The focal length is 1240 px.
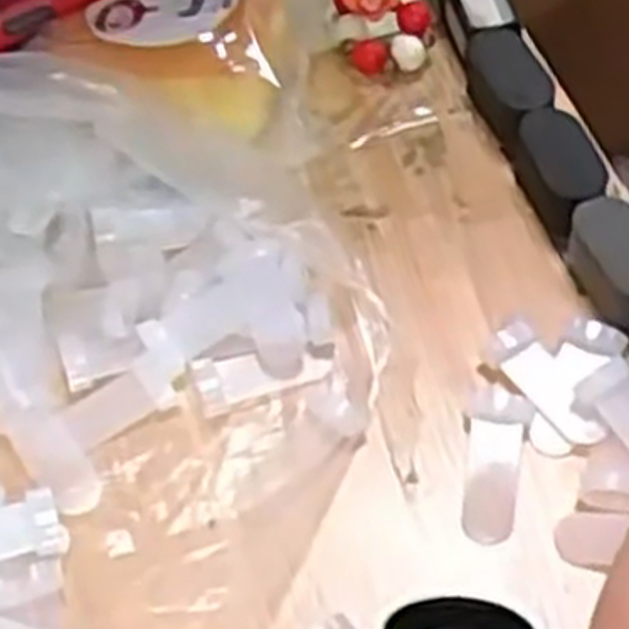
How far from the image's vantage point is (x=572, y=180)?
353mm

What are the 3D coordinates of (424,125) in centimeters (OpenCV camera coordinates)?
(3.5, -6.0, 39.2)

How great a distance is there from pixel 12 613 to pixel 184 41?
0.166m

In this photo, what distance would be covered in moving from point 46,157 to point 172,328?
57mm

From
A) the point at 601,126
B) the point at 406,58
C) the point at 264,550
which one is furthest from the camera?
the point at 601,126

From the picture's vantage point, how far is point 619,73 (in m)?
1.096

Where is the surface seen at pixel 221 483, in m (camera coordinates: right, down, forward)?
(-0.024, 0.043, 0.326)

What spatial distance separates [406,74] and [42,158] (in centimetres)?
13.0

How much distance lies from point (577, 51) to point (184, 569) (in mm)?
843

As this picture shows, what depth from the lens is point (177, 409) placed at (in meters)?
0.338

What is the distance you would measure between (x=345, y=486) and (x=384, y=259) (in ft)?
0.246

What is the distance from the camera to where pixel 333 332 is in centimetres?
34.7

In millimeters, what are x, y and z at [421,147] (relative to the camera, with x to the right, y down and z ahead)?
(34, -53, 388)

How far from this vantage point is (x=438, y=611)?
0.941 ft

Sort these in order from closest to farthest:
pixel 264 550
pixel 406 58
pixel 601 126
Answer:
pixel 264 550
pixel 406 58
pixel 601 126

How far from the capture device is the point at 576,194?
0.350 m

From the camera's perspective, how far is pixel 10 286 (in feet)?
1.163

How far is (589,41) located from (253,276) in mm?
781

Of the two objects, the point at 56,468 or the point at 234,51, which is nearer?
the point at 56,468

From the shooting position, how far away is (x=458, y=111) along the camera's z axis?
39.4 cm

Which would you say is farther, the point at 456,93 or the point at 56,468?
the point at 456,93

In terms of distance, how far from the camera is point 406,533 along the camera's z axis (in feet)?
1.038

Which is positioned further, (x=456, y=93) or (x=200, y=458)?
(x=456, y=93)
